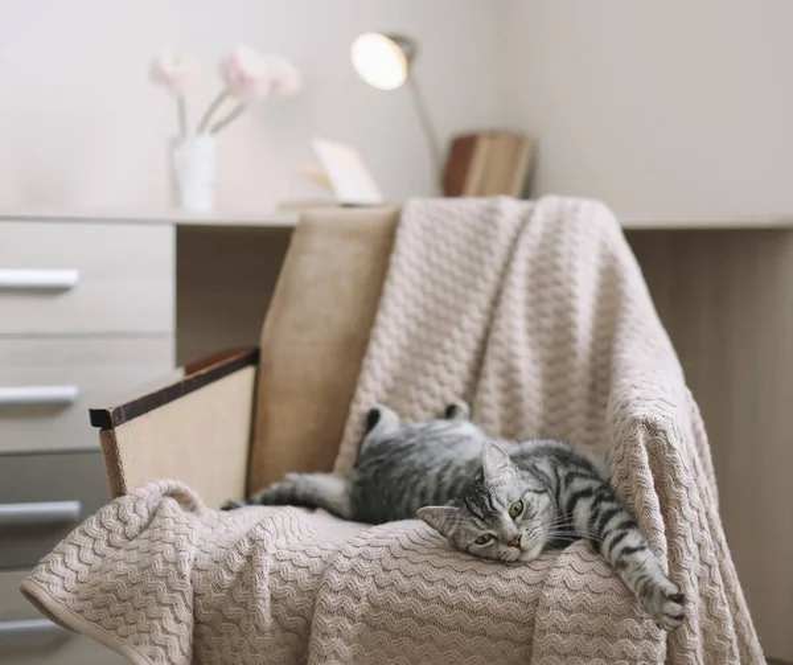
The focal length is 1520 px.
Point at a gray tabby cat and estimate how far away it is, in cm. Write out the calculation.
Pixel: (485, 497)
Edges: (231, 501), (679, 592)
Size in the image = sqrt((679 - 231)^2 + (592 - 501)^2) = 457 px
Real size: about 55.8 cm
Depth = focal length * real size / size in the image = 1520 * 55.8 / 457 = 185.6 cm
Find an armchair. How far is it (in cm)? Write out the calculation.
Pixel: (267, 380)
Edges: (116, 496), (397, 210)
Size in the image = sqrt((397 - 116)^2 + (496 - 210)^2) = 401 px
Real size: about 60.3 cm
Depth = focal length * real size / size in the image = 1520 * 60.3 / 401 = 228.6 cm
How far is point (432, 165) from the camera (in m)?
2.91
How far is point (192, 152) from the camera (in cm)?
247.3
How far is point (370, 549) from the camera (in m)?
1.84
